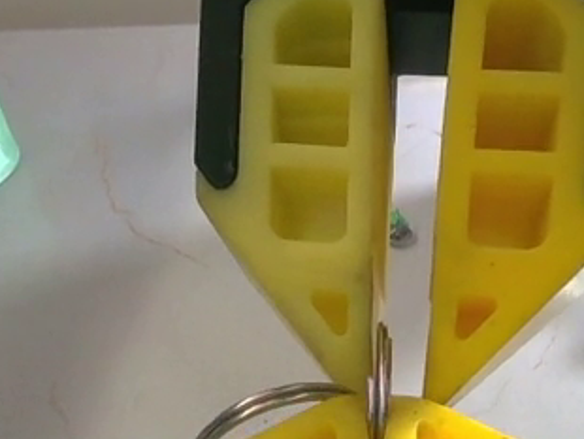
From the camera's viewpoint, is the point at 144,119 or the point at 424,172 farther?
the point at 144,119

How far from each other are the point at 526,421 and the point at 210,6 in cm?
25.8

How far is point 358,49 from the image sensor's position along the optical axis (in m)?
0.10

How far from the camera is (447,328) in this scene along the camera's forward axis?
9.7 cm

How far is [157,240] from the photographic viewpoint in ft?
1.43

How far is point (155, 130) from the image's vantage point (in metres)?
0.53

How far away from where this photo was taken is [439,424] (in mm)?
83

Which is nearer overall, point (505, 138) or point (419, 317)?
point (505, 138)

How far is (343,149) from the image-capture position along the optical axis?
0.328 ft

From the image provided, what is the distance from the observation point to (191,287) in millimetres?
400

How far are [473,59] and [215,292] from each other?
31.1 cm

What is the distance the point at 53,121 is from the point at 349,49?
1.615 feet

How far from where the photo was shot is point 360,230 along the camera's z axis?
3.92 inches

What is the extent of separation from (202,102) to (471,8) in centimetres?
3.9

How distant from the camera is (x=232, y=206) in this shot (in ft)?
0.34

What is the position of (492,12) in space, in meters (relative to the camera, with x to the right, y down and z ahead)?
(0.027, -0.028, 0.096)

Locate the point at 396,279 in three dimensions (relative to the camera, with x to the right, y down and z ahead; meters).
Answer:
(0.054, 0.031, 0.382)

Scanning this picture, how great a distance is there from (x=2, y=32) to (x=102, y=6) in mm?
112

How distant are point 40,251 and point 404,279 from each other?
21.0cm

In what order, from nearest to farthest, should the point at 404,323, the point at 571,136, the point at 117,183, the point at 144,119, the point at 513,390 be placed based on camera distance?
the point at 571,136 < the point at 513,390 < the point at 404,323 < the point at 117,183 < the point at 144,119

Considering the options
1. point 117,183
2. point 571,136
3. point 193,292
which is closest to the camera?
point 571,136

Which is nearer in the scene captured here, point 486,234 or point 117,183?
point 486,234

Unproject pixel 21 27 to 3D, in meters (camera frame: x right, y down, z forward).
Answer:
(-0.287, -0.206, 0.807)
